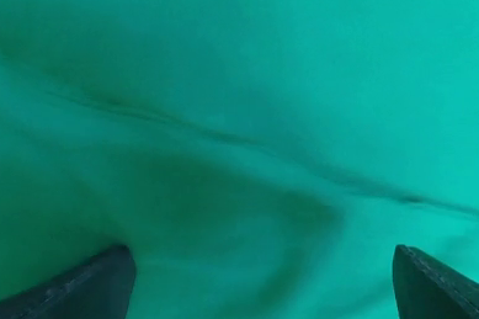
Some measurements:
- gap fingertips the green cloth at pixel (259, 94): 2.0 in
